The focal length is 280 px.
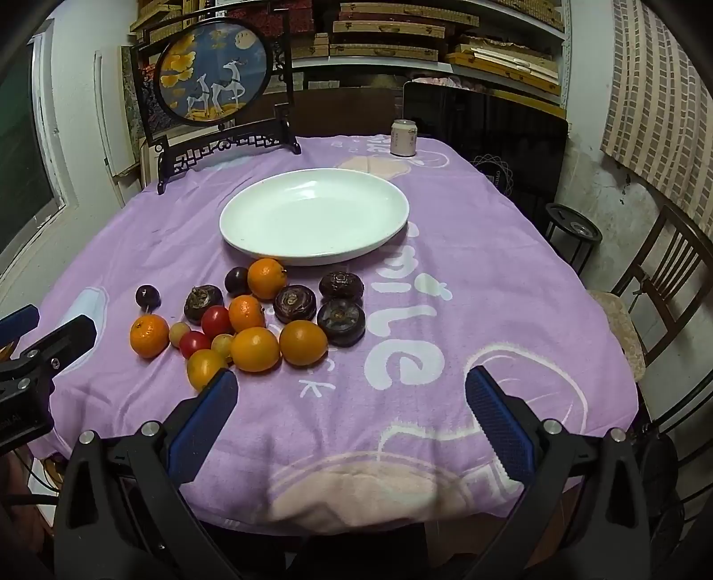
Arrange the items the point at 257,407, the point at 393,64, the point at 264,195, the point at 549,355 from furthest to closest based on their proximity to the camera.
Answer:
the point at 393,64 → the point at 264,195 → the point at 549,355 → the point at 257,407

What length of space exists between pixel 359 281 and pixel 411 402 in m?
0.115

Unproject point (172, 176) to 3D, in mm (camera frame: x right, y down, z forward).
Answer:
(-490, -311, 578)

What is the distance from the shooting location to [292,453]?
0.516 feet

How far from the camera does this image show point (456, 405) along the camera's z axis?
0.181 metres

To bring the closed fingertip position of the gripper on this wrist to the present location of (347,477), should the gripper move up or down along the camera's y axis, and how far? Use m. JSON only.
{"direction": "down", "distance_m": 0.082}

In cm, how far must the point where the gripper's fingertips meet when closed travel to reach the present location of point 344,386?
8.0

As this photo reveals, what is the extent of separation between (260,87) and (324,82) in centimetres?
77.5

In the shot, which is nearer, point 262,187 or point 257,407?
point 257,407

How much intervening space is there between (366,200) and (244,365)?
1.003 feet

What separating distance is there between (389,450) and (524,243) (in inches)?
13.11

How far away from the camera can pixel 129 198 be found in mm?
1164

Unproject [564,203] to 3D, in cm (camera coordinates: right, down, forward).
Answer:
(127.9, -53.1, 122.8)

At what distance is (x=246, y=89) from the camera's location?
0.519m

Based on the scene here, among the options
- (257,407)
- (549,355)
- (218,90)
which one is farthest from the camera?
(218,90)

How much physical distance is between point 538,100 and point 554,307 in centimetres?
158.0

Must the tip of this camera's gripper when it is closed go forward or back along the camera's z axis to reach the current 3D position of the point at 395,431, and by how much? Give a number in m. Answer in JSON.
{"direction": "forward", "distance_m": 0.041}

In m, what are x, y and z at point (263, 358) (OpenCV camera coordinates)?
(-0.069, 0.052, 0.198)

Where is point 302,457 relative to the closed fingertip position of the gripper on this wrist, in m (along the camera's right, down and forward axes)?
(-0.034, 0.073, 0.026)

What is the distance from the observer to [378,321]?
25.1cm

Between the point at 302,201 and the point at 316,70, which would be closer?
the point at 302,201

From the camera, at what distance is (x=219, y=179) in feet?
1.762

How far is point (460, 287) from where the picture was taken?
0.906 feet

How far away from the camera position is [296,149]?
636 mm

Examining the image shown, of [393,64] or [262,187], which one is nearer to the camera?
[262,187]

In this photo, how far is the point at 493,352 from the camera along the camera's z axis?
21.6 cm

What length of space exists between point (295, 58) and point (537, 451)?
4.939ft
